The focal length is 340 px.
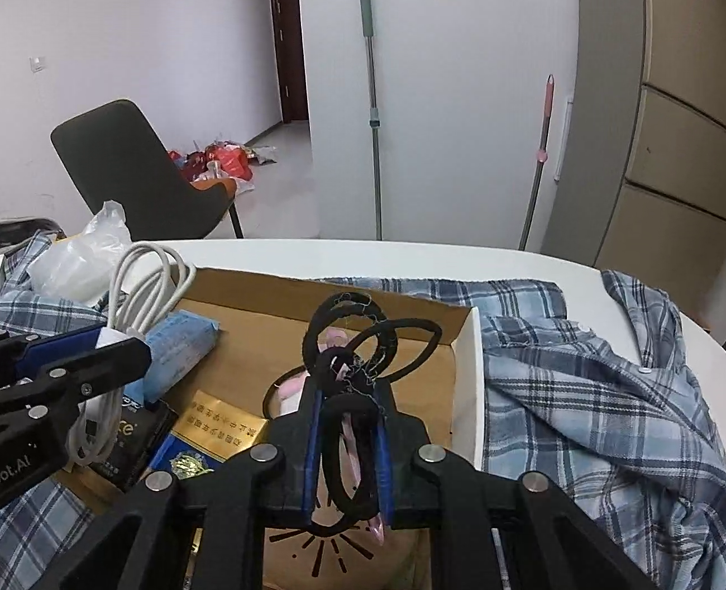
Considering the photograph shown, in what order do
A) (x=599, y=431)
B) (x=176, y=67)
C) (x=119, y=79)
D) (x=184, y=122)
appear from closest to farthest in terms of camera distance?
(x=599, y=431), (x=119, y=79), (x=176, y=67), (x=184, y=122)

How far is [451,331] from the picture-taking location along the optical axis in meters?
0.22

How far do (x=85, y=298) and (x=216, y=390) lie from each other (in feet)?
0.71

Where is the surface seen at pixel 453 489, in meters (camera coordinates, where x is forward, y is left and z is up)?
(0.065, -0.021, -0.043)

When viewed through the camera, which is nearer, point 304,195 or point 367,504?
point 367,504

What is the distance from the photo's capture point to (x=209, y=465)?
15.1 centimetres

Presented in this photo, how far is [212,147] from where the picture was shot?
210.0 cm

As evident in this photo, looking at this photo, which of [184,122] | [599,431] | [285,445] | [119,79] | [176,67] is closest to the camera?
[285,445]

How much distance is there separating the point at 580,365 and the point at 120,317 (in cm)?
27.5

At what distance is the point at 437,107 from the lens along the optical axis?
1.04 m

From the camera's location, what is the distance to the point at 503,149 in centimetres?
108.2

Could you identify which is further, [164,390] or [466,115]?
[466,115]

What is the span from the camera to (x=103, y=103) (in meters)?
1.28

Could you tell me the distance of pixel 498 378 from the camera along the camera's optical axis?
0.674ft

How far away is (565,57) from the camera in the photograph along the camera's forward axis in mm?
800

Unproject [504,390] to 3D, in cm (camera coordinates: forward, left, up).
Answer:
(20.2, -9.2, -6.1)

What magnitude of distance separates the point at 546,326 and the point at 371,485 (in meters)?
0.21

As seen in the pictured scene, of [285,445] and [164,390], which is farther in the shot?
[164,390]

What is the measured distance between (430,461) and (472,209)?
130.8 centimetres

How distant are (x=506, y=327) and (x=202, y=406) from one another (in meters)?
0.22

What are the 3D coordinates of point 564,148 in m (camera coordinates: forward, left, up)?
(1.019, -0.745, 0.535)

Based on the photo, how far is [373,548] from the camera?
0.397ft

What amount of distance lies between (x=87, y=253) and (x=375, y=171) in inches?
42.60
